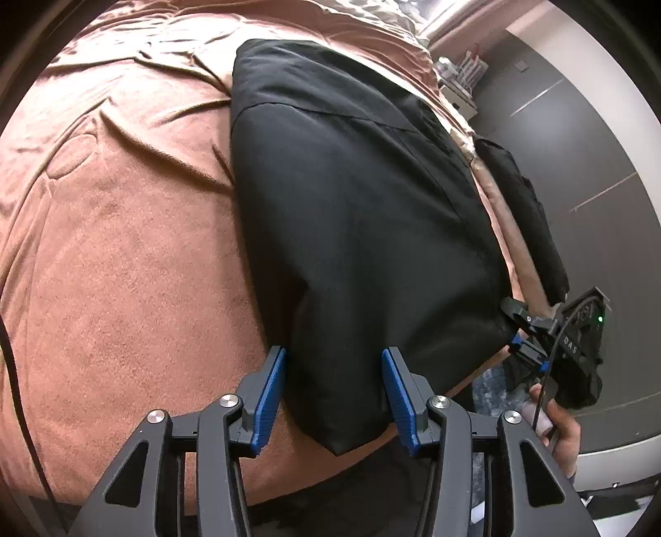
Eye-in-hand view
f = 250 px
> Which sits in front relative to the camera, the surface at x=196, y=240 or the surface at x=258, y=246? Tell me briefly.
I'd say the surface at x=258, y=246.
> Which sits in front relative to the camera, the surface at x=231, y=85 or the surface at x=421, y=77? Tell me briefly.
I'd say the surface at x=231, y=85.
> Which sits in front relative to the camera, the surface at x=387, y=212 or the surface at x=448, y=119? Tell me briefly.
I'd say the surface at x=387, y=212.
> How far is the surface at x=264, y=437 from where the picture was taken? Tell me briefly.
Maybe 0.071 m.
> Taking depth into account, what's the distance between the surface at x=196, y=240 and the surface at x=264, y=437? Tell me briefly.
Close to 0.134 m.
> Please estimate how far the surface at x=231, y=85 lies from the surface at x=387, y=212. Tell me briefly.
Around 0.255 m, point to point.
